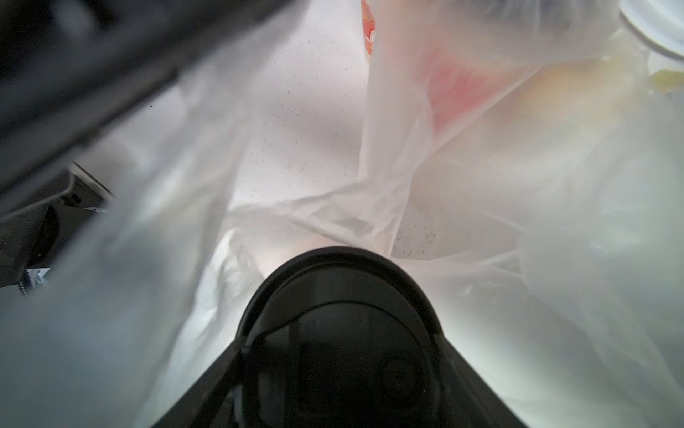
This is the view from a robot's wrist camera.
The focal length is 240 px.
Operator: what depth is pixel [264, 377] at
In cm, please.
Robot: 8.2
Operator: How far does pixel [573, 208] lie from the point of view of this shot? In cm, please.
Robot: 25.9
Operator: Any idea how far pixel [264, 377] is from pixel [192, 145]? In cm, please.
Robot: 31.4
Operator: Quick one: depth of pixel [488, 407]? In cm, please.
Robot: 6.2
